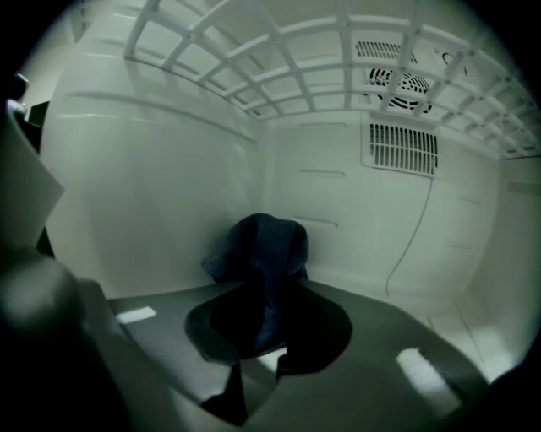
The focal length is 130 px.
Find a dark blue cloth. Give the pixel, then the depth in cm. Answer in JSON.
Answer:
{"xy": [266, 253], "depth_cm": 9.9}

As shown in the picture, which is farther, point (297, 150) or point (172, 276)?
point (297, 150)

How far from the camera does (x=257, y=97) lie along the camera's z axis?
0.126 metres

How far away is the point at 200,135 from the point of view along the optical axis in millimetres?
85

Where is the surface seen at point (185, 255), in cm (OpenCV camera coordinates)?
(-7.3, 3.4, 8.9)

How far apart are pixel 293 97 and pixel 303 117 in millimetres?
53

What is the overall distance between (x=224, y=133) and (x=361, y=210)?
166 mm

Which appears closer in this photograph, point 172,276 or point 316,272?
point 172,276

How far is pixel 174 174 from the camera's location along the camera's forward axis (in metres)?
0.074

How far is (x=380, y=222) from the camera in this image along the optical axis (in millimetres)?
123

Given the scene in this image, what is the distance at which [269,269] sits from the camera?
0.095 metres

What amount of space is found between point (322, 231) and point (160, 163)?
17.2 cm

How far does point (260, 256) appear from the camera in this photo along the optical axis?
0.098 meters

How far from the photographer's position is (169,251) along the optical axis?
3.02 inches

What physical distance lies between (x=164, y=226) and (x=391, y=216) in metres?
0.215

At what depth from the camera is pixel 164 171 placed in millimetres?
67

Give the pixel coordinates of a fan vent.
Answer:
(404, 84)

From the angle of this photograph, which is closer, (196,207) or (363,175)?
(196,207)

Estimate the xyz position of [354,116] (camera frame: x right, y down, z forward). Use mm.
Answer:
(93, -114, 113)
